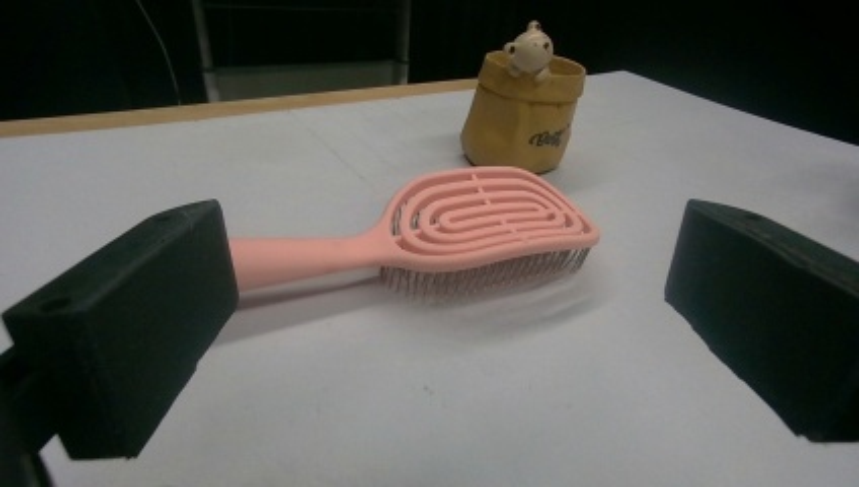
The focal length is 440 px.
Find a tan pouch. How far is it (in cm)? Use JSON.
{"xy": [517, 126], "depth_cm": 31.2}
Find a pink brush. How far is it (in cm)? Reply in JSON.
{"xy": [479, 228], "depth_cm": 22.1}
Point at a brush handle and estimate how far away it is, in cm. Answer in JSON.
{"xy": [272, 260], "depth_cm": 19.4}
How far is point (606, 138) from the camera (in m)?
0.432
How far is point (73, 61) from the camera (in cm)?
133.1
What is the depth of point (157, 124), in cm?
36.0
